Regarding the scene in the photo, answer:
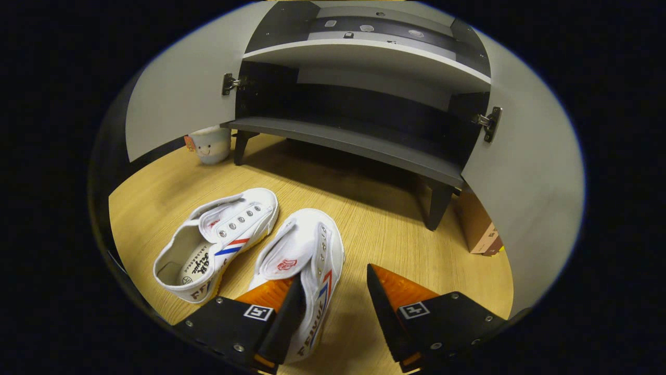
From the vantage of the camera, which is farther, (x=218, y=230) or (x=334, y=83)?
(x=334, y=83)

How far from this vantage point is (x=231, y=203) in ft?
0.625

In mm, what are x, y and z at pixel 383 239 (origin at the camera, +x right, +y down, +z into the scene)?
(79, 88, 249)

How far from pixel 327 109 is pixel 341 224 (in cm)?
40.8

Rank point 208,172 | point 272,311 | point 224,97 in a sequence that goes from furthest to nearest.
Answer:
point 208,172
point 224,97
point 272,311

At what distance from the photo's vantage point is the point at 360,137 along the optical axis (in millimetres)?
272

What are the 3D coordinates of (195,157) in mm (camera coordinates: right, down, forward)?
(-422, -118, 369)

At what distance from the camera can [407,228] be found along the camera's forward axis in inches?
10.84

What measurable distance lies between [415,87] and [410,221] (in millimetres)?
406

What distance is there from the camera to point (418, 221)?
11.65 inches

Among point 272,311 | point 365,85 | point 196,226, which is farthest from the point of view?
point 365,85

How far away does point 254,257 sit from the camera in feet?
0.610

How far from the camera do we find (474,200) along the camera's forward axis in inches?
10.22

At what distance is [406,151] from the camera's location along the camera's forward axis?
25.2 centimetres

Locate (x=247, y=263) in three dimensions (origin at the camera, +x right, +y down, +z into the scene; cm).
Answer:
(-11.1, 10.6, 17.6)

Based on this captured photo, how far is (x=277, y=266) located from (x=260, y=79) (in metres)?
0.461

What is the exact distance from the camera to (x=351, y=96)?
41.9 centimetres

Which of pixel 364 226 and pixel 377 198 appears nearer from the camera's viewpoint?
pixel 364 226

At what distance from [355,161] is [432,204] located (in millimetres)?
265

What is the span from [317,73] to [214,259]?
57.4 cm

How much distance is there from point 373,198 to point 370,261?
16.0 cm

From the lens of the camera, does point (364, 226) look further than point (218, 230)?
Yes

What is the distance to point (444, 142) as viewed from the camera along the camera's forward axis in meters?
0.374
